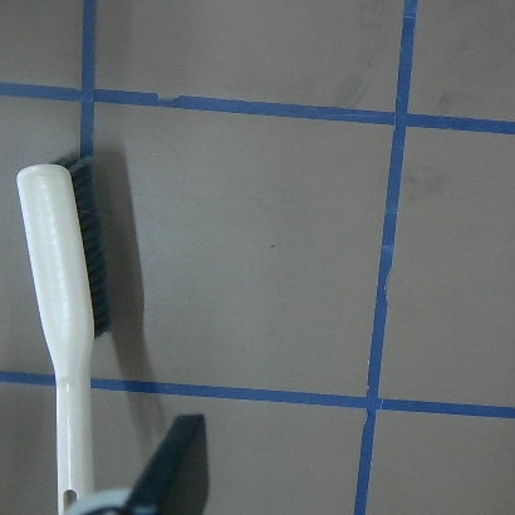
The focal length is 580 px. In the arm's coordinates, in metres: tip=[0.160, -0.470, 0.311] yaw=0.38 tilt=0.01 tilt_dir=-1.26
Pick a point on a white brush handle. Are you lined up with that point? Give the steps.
White brush handle: at (43, 185)
Going straight down, the gripper lands at: (354, 246)
Offset right in the picture ≈ -0.218 m
Offset up in the picture ≈ 0.057 m
Picture right, in the arm's axes = (cos(yaw), sin(yaw)) = (cos(0.38), sin(0.38)) = (0.929, 0.371)
Picture up, in the arm's axes = (-sin(yaw), cos(yaw)) = (-0.371, 0.929)
Move = offset right × picture right + offset up × picture up = -0.218 × (0.929, 0.371) + 0.057 × (-0.371, 0.929) = (-0.224, -0.028) m
New position = tip + move = (0.160, -0.470) + (-0.224, -0.028) = (-0.064, -0.498) m
Distance to move = √((-0.224)² + (-0.028)²) = 0.226 m
Lined up (within 0.02 m)? 0.226 ≥ 0.02, so no
